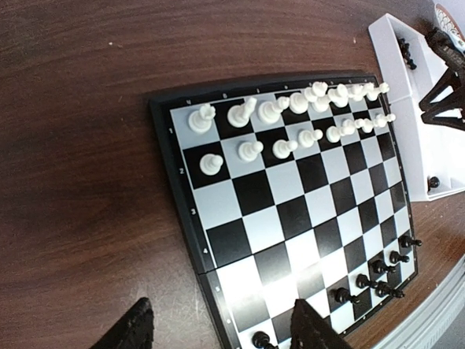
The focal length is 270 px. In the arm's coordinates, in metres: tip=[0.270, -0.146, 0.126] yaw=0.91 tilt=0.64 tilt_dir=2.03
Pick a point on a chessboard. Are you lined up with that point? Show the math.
Chessboard: pixel (280, 230)
Where the gripper would land, going straight down: (177, 261)
Error right in the image ≈ 0.084 m
Error up in the image ≈ 0.026 m
Image right, in the arm's axes = (cos(yaw), sin(yaw)) = (cos(0.91), sin(0.91)) = (0.614, 0.790)
Image up, in the arm's axes = (-sin(yaw), cos(yaw)) = (-0.790, 0.614)
Move = error right * image right + error up * image up = 0.084 * (0.614, 0.790) + 0.026 * (-0.790, 0.614) = (0.031, 0.082) m
Target = tip + move = (0.270, -0.146) + (0.031, 0.082) = (0.301, -0.064) m
Distance to move = sqrt(0.031^2 + 0.082^2) = 0.088 m
Lined up (within 0.02 m)? 0.088 >= 0.02, so no
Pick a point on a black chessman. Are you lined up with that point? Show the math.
Black chessman: pixel (406, 242)
Where the gripper would land, going straight down: (177, 261)
Error right in the image ≈ 0.274 m
Error up in the image ≈ -0.002 m
Image right, in the arm's axes = (cos(yaw), sin(yaw)) = (cos(0.91), sin(0.91)) = (0.614, 0.790)
Image up, in the arm's axes = (-sin(yaw), cos(yaw)) = (-0.790, 0.614)
Move = error right * image right + error up * image up = 0.274 * (0.614, 0.790) + (-0.002) * (-0.790, 0.614) = (0.170, 0.215) m
Target = tip + move = (0.270, -0.146) + (0.170, 0.215) = (0.440, 0.069) m
Distance to move = sqrt(0.170^2 + 0.215^2) = 0.274 m
Lined up (within 0.02 m)? 0.274 >= 0.02, so no
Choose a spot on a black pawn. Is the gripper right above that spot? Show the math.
Black pawn: pixel (261, 339)
Where the gripper would land, going straight down: (177, 261)
Error right in the image ≈ 0.068 m
Error up in the image ≈ -0.071 m
Image right, in the arm's axes = (cos(yaw), sin(yaw)) = (cos(0.91), sin(0.91)) = (0.614, 0.790)
Image up, in the arm's axes = (-sin(yaw), cos(yaw)) = (-0.790, 0.614)
Move = error right * image right + error up * image up = 0.068 * (0.614, 0.790) + (-0.071) * (-0.790, 0.614) = (0.098, 0.010) m
Target = tip + move = (0.270, -0.146) + (0.098, 0.010) = (0.368, -0.136) m
Distance to move = sqrt(0.098^2 + 0.010^2) = 0.099 m
Lined up (within 0.02 m)? 0.099 >= 0.02, so no
